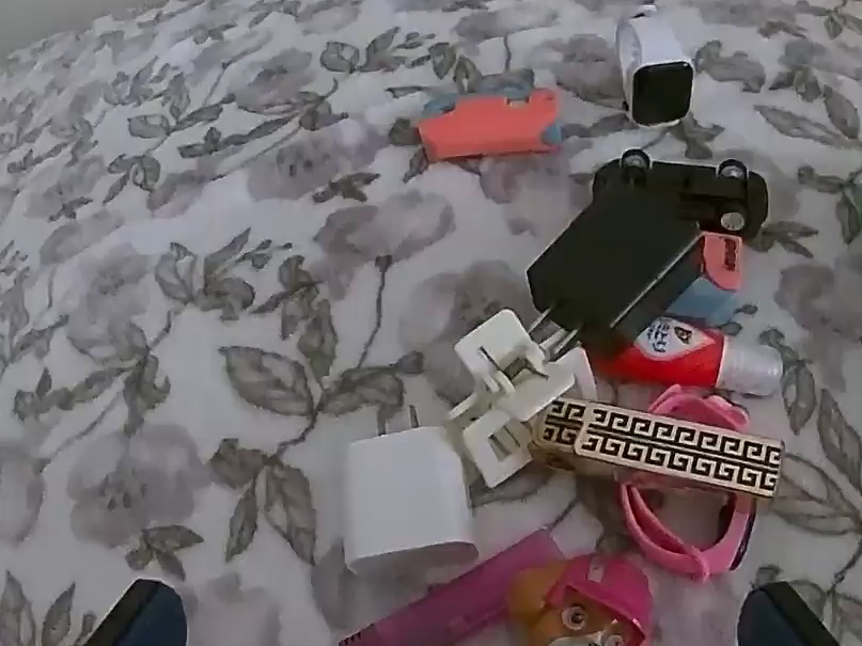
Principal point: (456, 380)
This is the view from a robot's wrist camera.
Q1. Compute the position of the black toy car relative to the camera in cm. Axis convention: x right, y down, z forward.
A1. (9.3, -8.7, 24.7)

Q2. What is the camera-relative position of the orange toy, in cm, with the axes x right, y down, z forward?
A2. (1.4, -13.2, 29.5)

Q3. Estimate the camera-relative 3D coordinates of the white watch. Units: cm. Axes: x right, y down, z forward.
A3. (8.8, -14.9, 26.6)

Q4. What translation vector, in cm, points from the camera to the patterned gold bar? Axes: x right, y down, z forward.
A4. (6.0, 1.9, 19.0)

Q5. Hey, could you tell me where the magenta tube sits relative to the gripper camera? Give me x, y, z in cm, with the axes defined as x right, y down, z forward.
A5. (-0.4, 6.7, 20.1)

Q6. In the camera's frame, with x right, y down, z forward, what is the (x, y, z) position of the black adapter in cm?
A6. (5.2, -4.2, 20.7)

